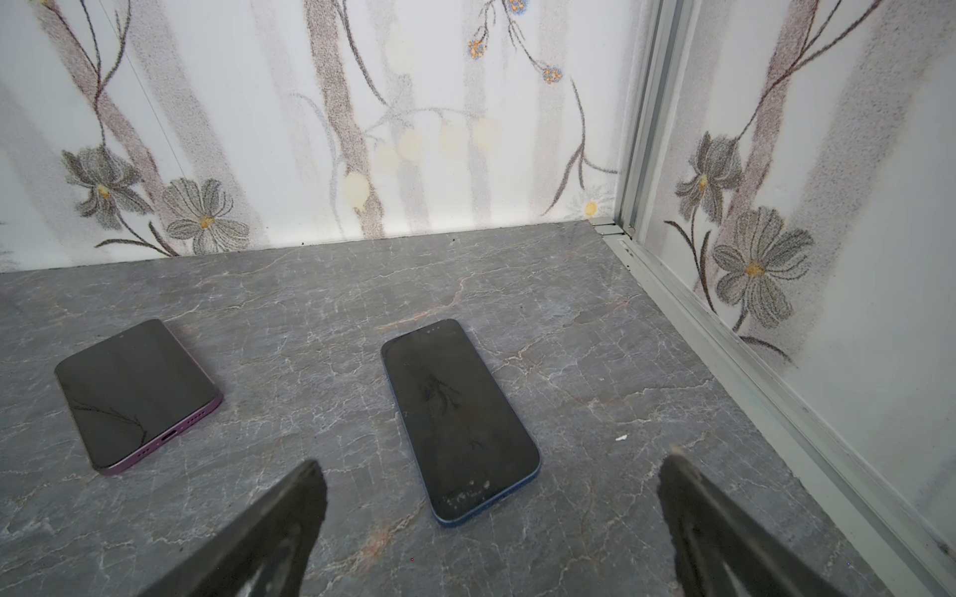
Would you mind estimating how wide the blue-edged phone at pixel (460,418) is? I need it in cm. 7.0 centimeters.
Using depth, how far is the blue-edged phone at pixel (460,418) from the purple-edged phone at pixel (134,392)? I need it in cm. 25.1 centimeters.
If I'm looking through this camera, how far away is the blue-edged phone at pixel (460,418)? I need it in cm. 23.0 centimeters.
